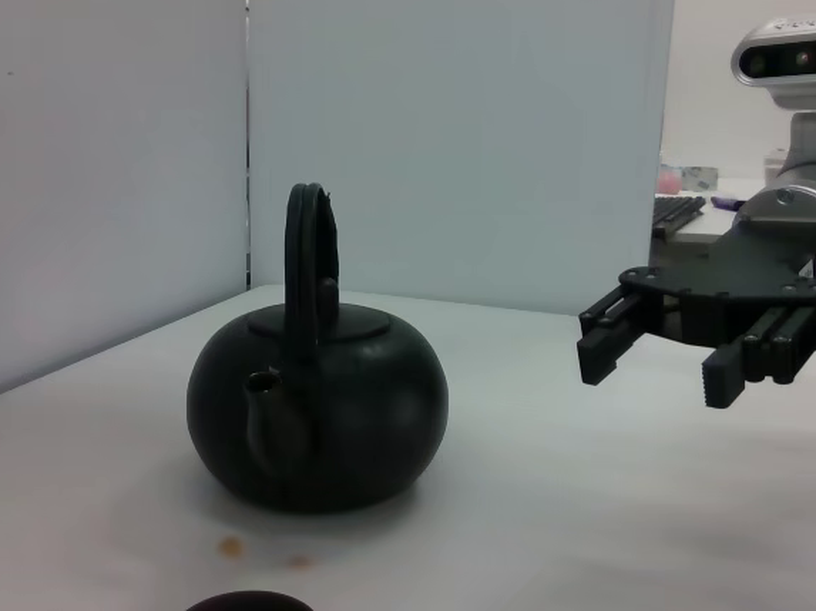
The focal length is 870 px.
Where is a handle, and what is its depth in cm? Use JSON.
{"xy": [311, 234], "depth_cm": 38.6}
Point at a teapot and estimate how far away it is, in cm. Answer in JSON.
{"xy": [316, 398], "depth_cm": 37.7}
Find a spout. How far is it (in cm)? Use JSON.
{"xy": [279, 433], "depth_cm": 34.4}
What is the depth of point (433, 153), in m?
0.840
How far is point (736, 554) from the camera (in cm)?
39.5
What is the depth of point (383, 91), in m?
0.843
